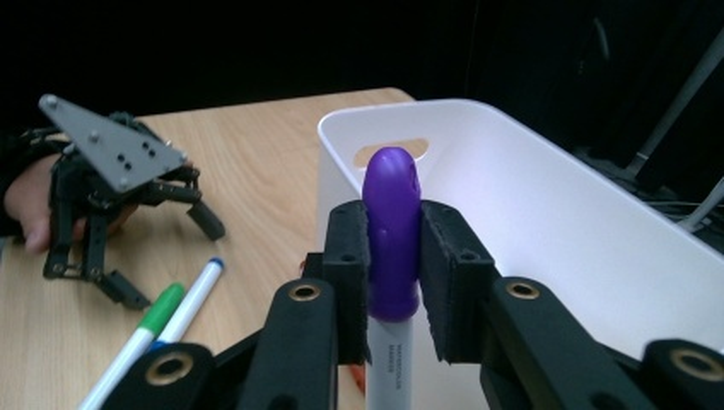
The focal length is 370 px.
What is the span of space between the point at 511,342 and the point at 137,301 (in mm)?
305

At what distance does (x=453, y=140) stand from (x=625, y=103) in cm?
197.6

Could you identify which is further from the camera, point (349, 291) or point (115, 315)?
point (115, 315)

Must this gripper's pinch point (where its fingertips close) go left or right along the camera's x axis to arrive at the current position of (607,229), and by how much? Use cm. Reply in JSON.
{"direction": "right", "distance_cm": 17.5}

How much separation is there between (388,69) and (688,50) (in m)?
1.381

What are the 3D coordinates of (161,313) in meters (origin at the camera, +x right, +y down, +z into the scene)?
(-0.156, 0.085, 0.288)

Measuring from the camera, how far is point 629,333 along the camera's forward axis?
0.282 meters

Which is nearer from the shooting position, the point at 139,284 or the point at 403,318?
the point at 403,318

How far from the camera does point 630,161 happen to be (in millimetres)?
1951

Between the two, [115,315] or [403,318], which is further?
[115,315]

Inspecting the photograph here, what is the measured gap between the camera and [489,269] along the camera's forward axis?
0.073m

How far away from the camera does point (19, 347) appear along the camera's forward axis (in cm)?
26.8

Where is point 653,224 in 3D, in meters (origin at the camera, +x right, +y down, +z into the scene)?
(0.197, 0.013, 0.249)

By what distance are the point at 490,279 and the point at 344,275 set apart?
0.029 metres

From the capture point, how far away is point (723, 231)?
1.614 metres

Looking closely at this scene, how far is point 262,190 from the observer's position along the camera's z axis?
44.3 cm

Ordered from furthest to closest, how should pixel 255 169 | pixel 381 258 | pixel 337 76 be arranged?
pixel 337 76, pixel 255 169, pixel 381 258

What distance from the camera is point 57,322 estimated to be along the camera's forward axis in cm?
28.7

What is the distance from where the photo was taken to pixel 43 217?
0.277 m

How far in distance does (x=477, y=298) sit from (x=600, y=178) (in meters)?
0.257

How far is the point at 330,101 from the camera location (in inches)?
25.66

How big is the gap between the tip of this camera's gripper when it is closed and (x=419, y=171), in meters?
0.279

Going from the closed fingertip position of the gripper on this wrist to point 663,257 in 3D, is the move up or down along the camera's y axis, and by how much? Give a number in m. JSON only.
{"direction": "down", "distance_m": 0.028}

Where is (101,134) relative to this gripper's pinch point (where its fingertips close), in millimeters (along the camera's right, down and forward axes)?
(-185, -55, 138)

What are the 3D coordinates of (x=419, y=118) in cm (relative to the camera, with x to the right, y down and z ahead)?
(5.3, -7.9, 34.2)

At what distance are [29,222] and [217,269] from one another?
14.0 centimetres

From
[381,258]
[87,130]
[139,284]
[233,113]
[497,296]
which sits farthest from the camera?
[233,113]
